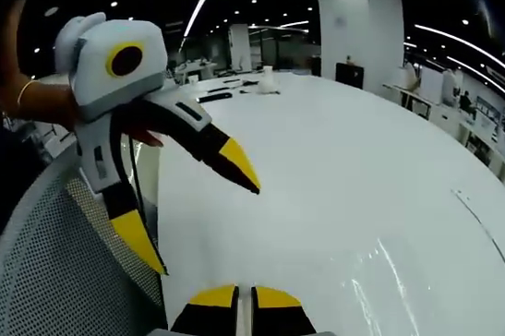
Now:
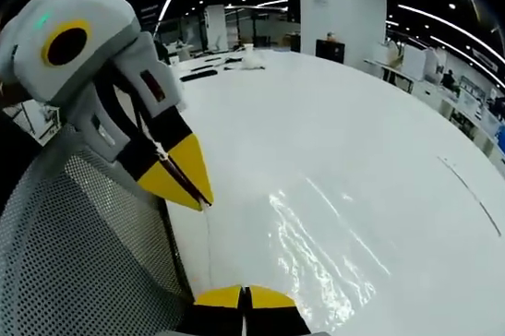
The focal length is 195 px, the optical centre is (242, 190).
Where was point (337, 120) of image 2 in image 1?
[347, 152]
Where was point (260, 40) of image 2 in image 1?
[283, 61]
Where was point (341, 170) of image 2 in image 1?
[342, 209]
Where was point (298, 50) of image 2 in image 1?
[318, 73]
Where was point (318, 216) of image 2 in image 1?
[308, 260]
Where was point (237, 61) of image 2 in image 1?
[254, 84]
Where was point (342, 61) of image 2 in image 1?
[360, 86]
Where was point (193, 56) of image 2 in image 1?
[216, 75]
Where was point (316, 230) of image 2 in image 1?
[302, 275]
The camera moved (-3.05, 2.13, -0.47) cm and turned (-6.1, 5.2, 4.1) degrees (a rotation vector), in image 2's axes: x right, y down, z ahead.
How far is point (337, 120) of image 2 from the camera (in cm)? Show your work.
In image 1: (347, 152)
Lens distortion: too large to triangulate
Depth by eye ≈ 38.0 cm
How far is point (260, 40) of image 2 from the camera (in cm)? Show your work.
In image 1: (283, 61)
Lens distortion: too large to triangulate
Depth by eye ≈ 404.1 cm
